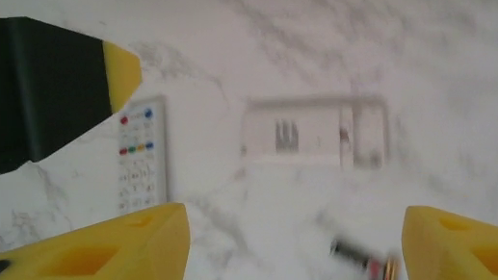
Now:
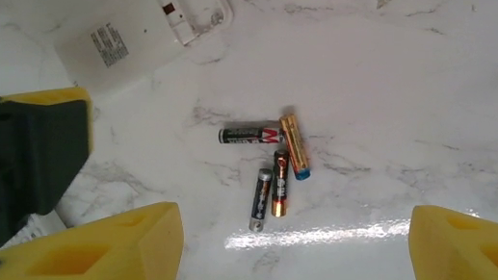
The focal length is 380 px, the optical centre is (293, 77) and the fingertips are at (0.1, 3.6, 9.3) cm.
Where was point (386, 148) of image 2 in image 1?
out of view
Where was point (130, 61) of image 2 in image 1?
[295, 155]
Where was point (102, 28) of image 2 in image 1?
[287, 122]
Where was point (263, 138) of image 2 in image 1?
[367, 264]
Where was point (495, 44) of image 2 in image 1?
out of view
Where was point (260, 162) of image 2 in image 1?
out of view
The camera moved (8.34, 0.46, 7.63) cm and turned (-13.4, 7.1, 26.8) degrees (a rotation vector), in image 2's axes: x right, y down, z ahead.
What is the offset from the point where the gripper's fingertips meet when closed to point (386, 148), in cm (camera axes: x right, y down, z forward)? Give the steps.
Same point in image 1: out of view, so can't triangulate
Depth by eye ~ 23.6 cm
Right of the camera = (x - centre x) * depth / focal length = (386 - 293) * 23.6 / 380 = 5.8 cm
Down from the camera = (y - centre y) * depth / focal length = (148 - 77) * 23.6 / 380 = 4.4 cm
Offset = (right, down, depth) - fingertips = (5.8, 4.4, 23.6) - (0.1, 3.6, 9.3) = (5.7, 0.8, 14.3) cm
Would closing now pinch that exact spot? no
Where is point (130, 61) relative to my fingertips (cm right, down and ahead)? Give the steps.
Same point in image 1: (295, 155)
Lens distortion: small
Corrected for the turn = (295, 155) rotated by (13.4, -7.1, -26.8) degrees = (264, 70)
Disparity in x = 264 - 130 = 134 px
Pixels from centre = 264 - 293 = -29 px
Depth = (focal length * move right - pixels from centre * move ahead) / disparity = (380 * 8.34 - (-29) * 7.63) / 134 = (3169.2 - (-221.27)) / 134 = 3390.47 / 134 = 25.3 cm
Right of the camera = (x - centre x) * depth / focal length = (130 - 293) * 25.3 / 380 = -10.9 cm
Down from the camera = (y - centre y) * depth / focal length = (61 - 77) * 25.3 / 380 = -1.1 cm
Offset = (right, down, depth) - fingertips = (-10.9, -1.1, 25.3) - (0.1, 3.6, 9.3) = (-11.0, -4.7, 16.0) cm
Would closing now pinch that exact spot? no
